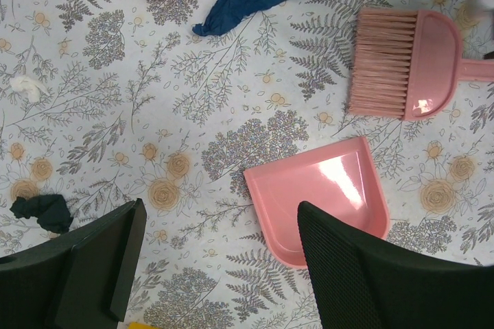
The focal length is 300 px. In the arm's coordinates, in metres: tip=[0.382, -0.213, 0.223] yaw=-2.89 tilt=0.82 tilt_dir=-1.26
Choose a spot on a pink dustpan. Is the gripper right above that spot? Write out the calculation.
Pink dustpan: at (322, 192)
Going straight down, the gripper lands at: (231, 174)
Error right in the picture ≈ 0.109 m
Error up in the picture ≈ -0.020 m
Picture right, in the arm's axes = (cos(yaw), sin(yaw)) = (cos(-2.89), sin(-2.89)) = (-0.969, -0.249)
Picture up, in the arm's axes = (-sin(yaw), cos(yaw)) = (0.249, -0.969)
Move = error right · picture right + error up · picture up = 0.109 · (-0.969, -0.249) + (-0.020) · (0.249, -0.969) = (-0.111, -0.008) m
New position = tip + move = (0.382, -0.213) + (-0.111, -0.008) = (0.271, -0.221) m
Length of the move = √((-0.111)² + (-0.008)²) = 0.111 m
Lined up (within 0.02 m)? 0.111 ≥ 0.02, so no
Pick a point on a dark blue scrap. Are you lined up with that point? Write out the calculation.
Dark blue scrap: at (226, 14)
Going straight down, the gripper lands at: (231, 174)
Error right in the picture ≈ -0.007 m
Error up in the picture ≈ 0.185 m
Picture right, in the arm's axes = (cos(yaw), sin(yaw)) = (cos(-2.89), sin(-2.89)) = (-0.969, -0.249)
Picture up, in the arm's axes = (-sin(yaw), cos(yaw)) = (0.249, -0.969)
Move = error right · picture right + error up · picture up = -0.007 · (-0.969, -0.249) + 0.185 · (0.249, -0.969) = (0.053, -0.178) m
New position = tip + move = (0.382, -0.213) + (0.053, -0.178) = (0.435, -0.391) m
Length of the move = √(0.053² + (-0.178)²) = 0.186 m
Lined up (within 0.02 m)? 0.186 ≥ 0.02, so no
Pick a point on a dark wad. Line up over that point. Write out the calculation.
Dark wad: at (41, 209)
Going straight down, the gripper lands at: (231, 174)
Error right in the picture ≈ -0.238 m
Error up in the picture ≈ -0.045 m
Picture right, in the arm's axes = (cos(yaw), sin(yaw)) = (cos(-2.89), sin(-2.89)) = (-0.969, -0.249)
Picture up, in the arm's axes = (-sin(yaw), cos(yaw)) = (0.249, -0.969)
Move = error right · picture right + error up · picture up = -0.238 · (-0.969, -0.249) + (-0.045) · (0.249, -0.969) = (0.219, 0.103) m
New position = tip + move = (0.382, -0.213) + (0.219, 0.103) = (0.601, -0.110) m
Length of the move = √(0.219² + 0.103²) = 0.242 m
Already lined up (within 0.02 m)? 0.242 ≥ 0.02, so no
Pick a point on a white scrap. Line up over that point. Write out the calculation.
White scrap: at (27, 86)
Going straight down, the gripper lands at: (231, 174)
Error right in the picture ≈ -0.246 m
Error up in the picture ≈ 0.106 m
Picture right, in the arm's axes = (cos(yaw), sin(yaw)) = (cos(-2.89), sin(-2.89)) = (-0.969, -0.249)
Picture up, in the arm's axes = (-sin(yaw), cos(yaw)) = (0.249, -0.969)
Move = error right · picture right + error up · picture up = -0.246 · (-0.969, -0.249) + 0.106 · (0.249, -0.969) = (0.265, -0.041) m
New position = tip + move = (0.382, -0.213) + (0.265, -0.041) = (0.647, -0.254) m
Length of the move = √(0.265² + (-0.041)²) = 0.268 m
Already lined up (within 0.02 m)? 0.268 ≥ 0.02, so no
